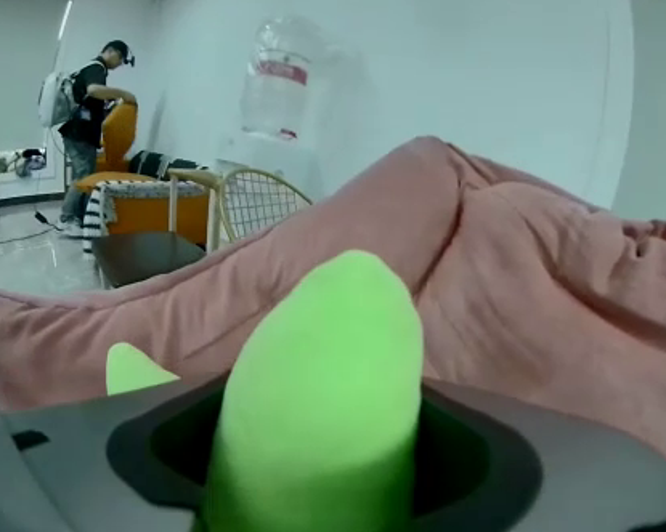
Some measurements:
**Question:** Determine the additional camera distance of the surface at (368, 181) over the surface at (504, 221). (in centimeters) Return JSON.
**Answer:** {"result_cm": 9.7}

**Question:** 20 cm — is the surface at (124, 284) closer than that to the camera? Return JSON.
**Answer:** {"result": false}

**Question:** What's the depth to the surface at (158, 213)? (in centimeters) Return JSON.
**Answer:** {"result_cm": 115.4}

